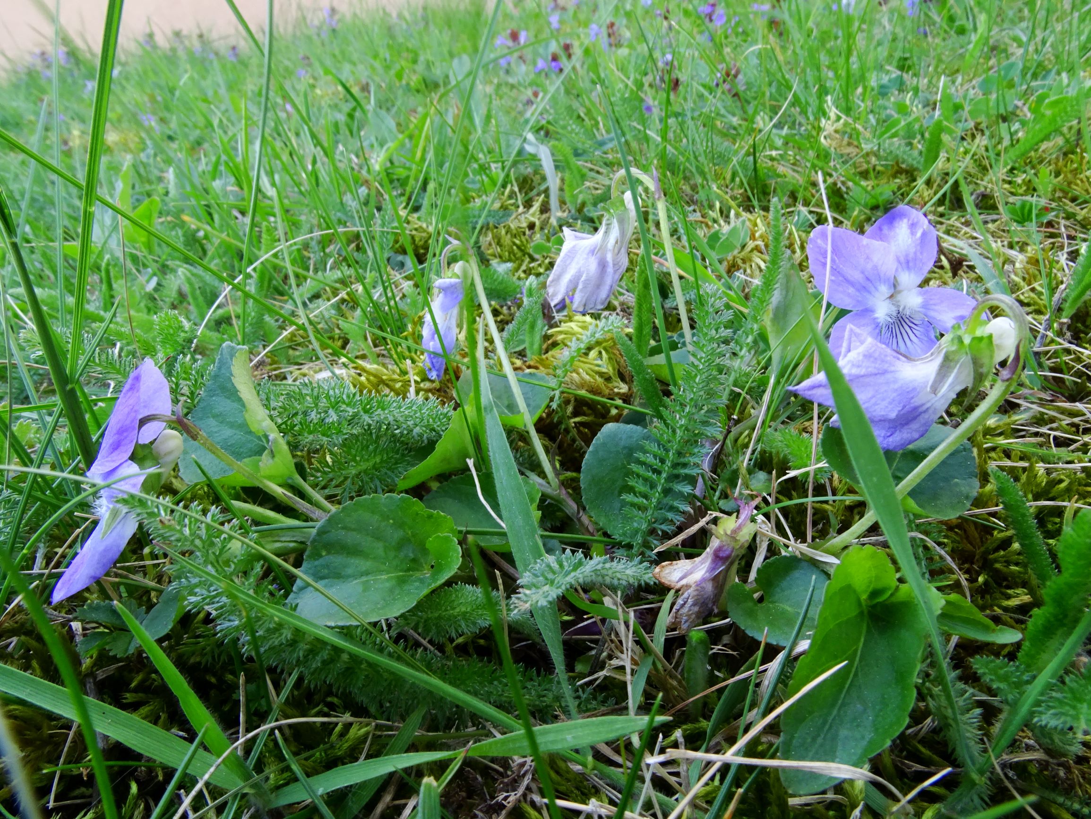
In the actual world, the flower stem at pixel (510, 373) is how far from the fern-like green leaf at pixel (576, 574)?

My estimate is 0.030 m.

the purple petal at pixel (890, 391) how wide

0.008 m or so.

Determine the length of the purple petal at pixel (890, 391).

Roughly 0.013 m at its longest.

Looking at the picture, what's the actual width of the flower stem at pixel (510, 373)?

The flower stem at pixel (510, 373): about 0.001 m.

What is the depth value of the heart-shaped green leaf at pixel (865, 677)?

Somewhere near 0.070 m.

